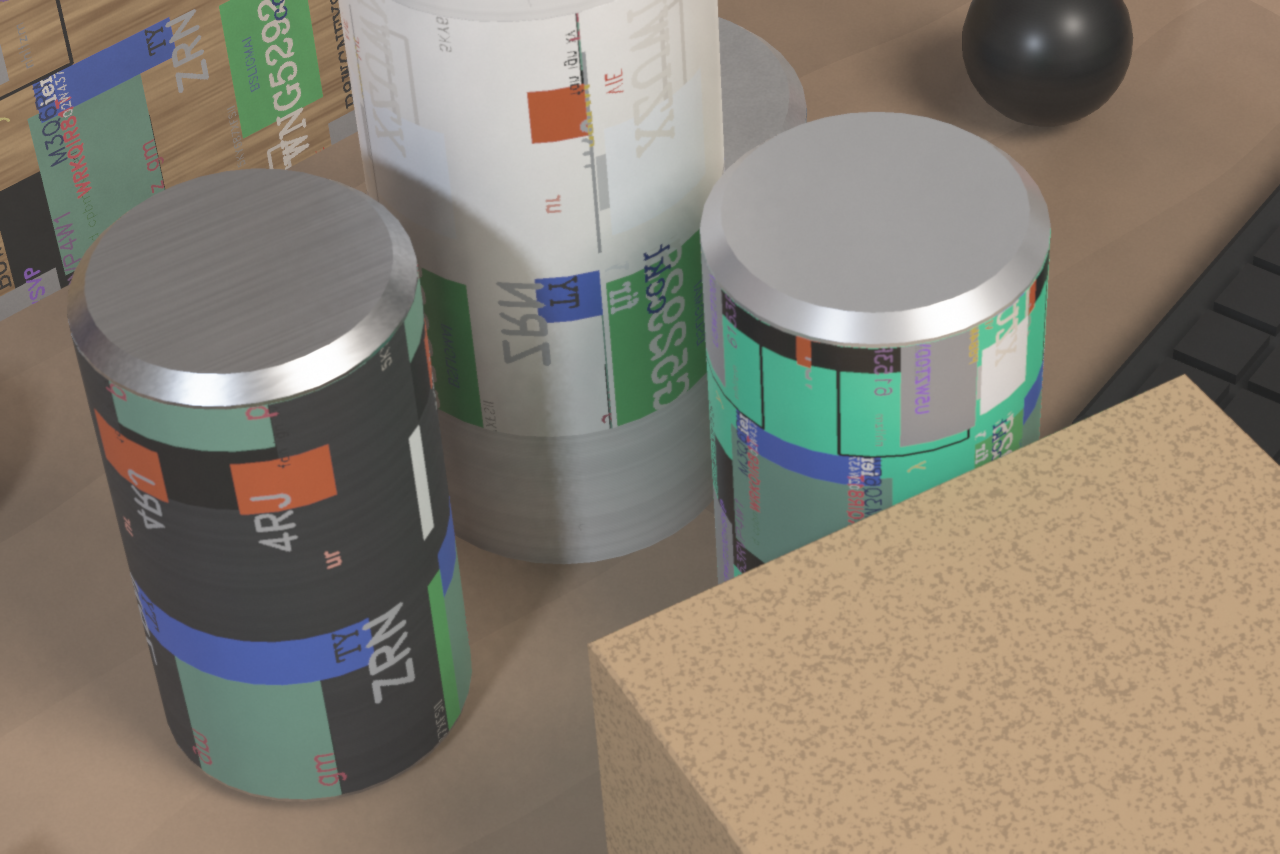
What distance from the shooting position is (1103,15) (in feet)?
2.485

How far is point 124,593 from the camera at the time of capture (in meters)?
0.685

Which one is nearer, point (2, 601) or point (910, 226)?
point (910, 226)

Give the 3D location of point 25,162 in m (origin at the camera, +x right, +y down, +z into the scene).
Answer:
(-0.232, -0.100, 1.163)

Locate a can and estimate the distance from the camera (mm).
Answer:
[865, 323], 558 mm

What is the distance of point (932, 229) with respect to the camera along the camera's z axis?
0.573 metres

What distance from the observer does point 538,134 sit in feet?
1.964

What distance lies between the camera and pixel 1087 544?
56.1 centimetres

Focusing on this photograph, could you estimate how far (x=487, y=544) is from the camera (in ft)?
2.253

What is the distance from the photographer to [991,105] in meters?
0.775

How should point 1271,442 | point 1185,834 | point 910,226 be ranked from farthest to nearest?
1. point 1271,442
2. point 910,226
3. point 1185,834

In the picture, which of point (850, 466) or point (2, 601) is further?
point (2, 601)

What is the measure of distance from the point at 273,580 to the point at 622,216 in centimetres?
10.3

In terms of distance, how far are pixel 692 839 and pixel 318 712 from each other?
107 mm

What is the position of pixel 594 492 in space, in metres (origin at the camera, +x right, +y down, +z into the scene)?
(-0.010, 0.014, 0.669)

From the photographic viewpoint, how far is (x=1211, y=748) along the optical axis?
1.725 feet

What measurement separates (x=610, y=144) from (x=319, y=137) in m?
0.668

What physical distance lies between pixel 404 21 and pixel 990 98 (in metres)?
0.226
